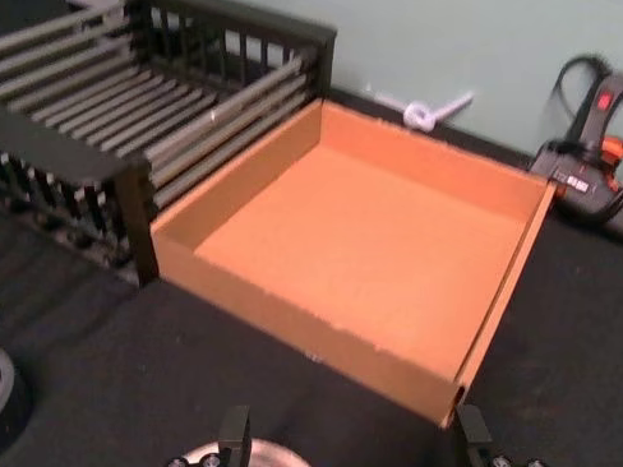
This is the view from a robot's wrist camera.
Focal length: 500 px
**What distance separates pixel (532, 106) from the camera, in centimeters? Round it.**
About 44 centimeters.

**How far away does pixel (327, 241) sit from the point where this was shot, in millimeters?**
About 353 millimeters.

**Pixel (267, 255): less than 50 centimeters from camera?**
Yes.

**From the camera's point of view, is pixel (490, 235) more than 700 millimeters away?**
No.

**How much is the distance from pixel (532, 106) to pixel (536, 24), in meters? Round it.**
About 0.07 meters.

